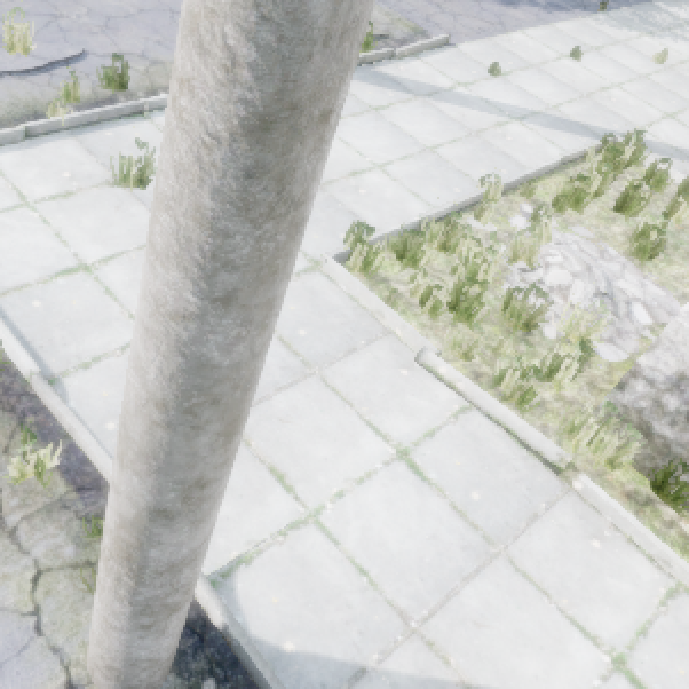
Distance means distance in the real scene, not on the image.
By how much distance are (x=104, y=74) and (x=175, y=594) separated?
7.00 meters

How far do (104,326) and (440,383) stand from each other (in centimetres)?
294

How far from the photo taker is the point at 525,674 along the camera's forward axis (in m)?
4.90

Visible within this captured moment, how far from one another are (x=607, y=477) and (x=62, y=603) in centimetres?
444

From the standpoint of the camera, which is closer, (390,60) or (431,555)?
(431,555)

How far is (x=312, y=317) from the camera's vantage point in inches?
264

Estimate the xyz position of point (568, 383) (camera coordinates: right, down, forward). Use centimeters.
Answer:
(190, 35, 678)

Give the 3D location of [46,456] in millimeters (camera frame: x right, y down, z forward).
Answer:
(-2011, 756, 4661)

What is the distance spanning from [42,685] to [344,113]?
7751 mm

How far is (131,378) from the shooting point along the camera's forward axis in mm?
2280

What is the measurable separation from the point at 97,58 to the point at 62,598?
23.2 feet

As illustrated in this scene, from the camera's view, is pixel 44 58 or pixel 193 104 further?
pixel 44 58

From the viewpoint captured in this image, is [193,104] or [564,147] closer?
[193,104]

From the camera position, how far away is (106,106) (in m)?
7.92

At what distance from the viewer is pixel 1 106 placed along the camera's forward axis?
760 cm

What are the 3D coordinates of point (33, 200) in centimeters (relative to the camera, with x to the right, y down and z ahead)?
(-300, -138, 668)

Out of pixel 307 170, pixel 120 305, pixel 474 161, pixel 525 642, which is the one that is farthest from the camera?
pixel 474 161

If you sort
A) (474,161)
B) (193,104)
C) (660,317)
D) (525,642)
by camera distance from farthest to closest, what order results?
(474,161) > (660,317) > (525,642) > (193,104)

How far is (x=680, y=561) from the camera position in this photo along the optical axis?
228 inches

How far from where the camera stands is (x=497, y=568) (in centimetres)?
541

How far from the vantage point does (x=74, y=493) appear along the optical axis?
15.5 ft

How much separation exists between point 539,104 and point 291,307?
6659mm

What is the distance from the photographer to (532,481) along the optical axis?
6105 mm
